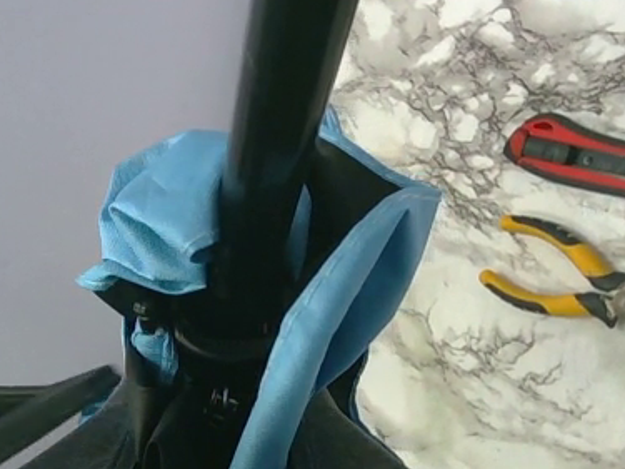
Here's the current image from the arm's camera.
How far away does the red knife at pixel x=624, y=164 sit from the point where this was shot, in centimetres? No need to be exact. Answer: It's 40 cm away.
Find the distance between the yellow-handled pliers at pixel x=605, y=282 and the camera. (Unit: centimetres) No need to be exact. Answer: It's 40 cm away.
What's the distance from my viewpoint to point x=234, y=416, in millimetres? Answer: The depth is 105 mm.
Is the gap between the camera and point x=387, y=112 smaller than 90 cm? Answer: Yes.
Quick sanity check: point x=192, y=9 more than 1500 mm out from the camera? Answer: No.
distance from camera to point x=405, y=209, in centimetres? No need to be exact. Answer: Depth: 12 cm.
